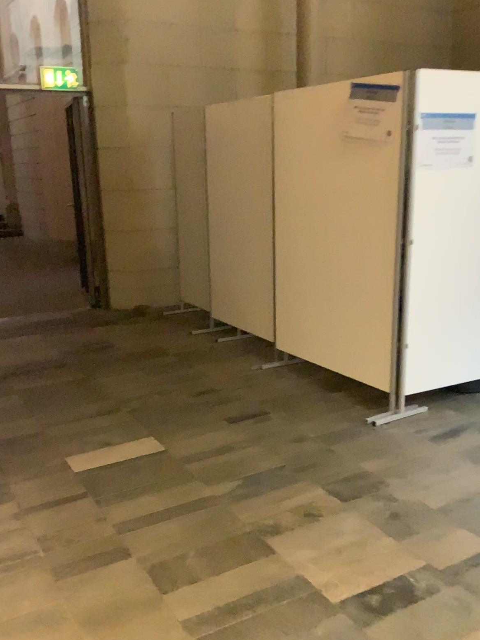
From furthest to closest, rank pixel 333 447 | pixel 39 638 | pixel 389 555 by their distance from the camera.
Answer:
pixel 333 447 > pixel 389 555 > pixel 39 638

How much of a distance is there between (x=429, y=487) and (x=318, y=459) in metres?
0.58

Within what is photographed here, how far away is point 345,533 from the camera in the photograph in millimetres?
2692

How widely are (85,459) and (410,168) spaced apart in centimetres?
231

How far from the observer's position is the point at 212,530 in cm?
275

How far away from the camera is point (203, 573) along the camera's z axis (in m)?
2.46

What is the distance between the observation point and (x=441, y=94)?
3.55m

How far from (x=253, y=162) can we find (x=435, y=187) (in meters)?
1.69

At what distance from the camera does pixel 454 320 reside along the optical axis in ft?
12.9

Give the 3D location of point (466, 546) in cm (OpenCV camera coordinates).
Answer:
(90, 89, 257)

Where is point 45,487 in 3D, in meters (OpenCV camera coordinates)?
(-0.92, 0.80, 3.13)

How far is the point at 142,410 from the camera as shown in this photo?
4.06 m

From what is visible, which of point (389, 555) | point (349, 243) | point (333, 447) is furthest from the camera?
point (349, 243)

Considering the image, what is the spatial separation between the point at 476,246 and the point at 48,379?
2977 mm

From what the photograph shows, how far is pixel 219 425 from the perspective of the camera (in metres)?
3.81

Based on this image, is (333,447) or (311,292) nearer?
(333,447)

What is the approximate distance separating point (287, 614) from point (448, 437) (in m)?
1.70

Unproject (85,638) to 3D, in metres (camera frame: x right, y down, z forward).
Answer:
(-0.50, 1.04, 2.13)

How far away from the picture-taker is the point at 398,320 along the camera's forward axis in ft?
12.3

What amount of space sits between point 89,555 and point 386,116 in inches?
106

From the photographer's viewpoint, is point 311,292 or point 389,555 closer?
point 389,555

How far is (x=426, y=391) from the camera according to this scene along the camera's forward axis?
4.05m
